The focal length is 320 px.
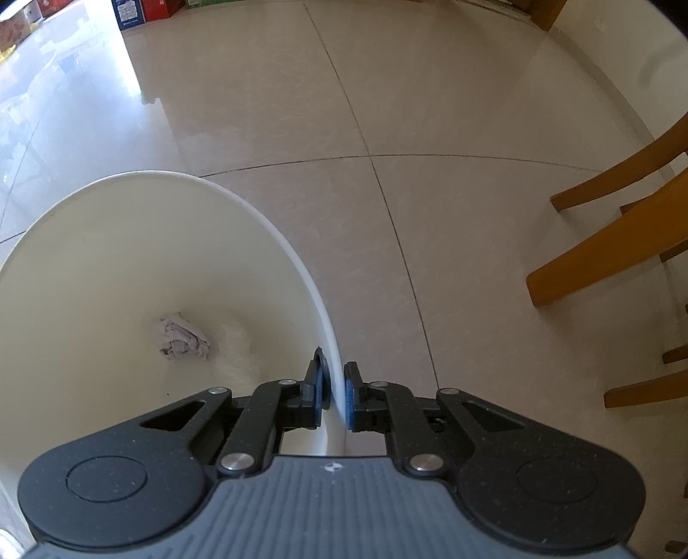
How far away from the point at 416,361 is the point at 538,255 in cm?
32.9

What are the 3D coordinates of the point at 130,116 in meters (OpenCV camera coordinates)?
(-0.436, -0.374, 0.485)

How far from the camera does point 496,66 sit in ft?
2.41

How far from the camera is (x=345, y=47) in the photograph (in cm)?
63.2

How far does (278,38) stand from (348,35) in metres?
0.19

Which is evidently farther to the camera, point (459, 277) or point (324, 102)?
point (324, 102)

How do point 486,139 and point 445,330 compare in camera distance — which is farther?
point 486,139

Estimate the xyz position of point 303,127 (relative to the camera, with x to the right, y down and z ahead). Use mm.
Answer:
(-64, -302, 517)

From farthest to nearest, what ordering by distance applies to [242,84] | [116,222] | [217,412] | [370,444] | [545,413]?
[242,84] > [545,413] > [370,444] > [116,222] > [217,412]

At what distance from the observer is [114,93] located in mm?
505

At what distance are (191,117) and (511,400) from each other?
740 mm

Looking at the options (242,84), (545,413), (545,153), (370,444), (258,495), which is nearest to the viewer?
(258,495)

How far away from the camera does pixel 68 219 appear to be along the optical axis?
13.6 centimetres

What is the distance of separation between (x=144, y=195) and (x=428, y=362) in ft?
1.26

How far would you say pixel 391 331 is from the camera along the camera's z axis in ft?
1.39

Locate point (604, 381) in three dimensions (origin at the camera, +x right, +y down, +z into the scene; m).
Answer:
(0.533, 0.174, 0.458)

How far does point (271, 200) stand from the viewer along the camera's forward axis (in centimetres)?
45.9

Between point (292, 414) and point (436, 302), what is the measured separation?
1.286 ft

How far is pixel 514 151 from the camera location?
1.945 feet

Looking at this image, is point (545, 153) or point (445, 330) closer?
point (445, 330)

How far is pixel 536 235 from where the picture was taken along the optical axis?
0.53 meters

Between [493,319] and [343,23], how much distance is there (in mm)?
887

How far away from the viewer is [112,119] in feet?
1.57
